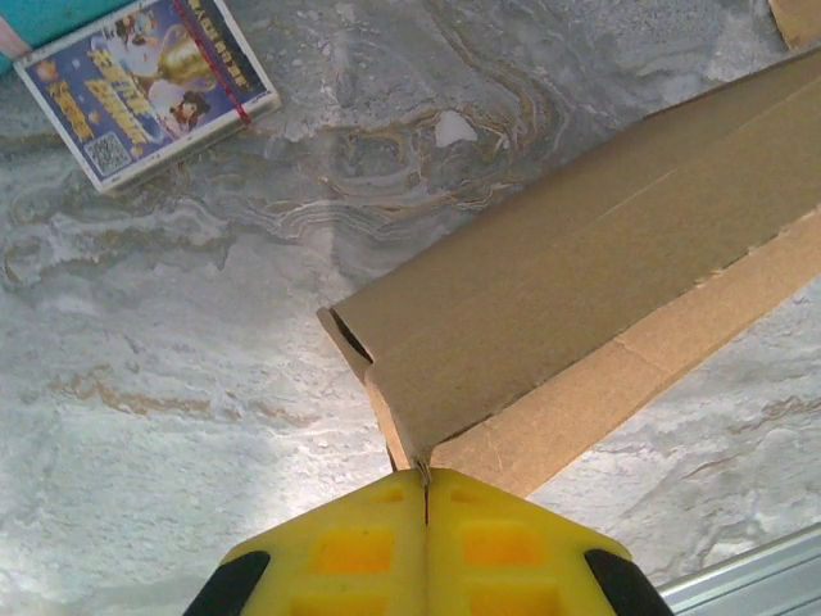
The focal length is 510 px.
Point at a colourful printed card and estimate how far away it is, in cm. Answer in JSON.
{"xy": [145, 71], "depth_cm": 21.2}
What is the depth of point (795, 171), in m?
0.118
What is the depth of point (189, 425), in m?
0.248
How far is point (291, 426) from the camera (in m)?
0.257
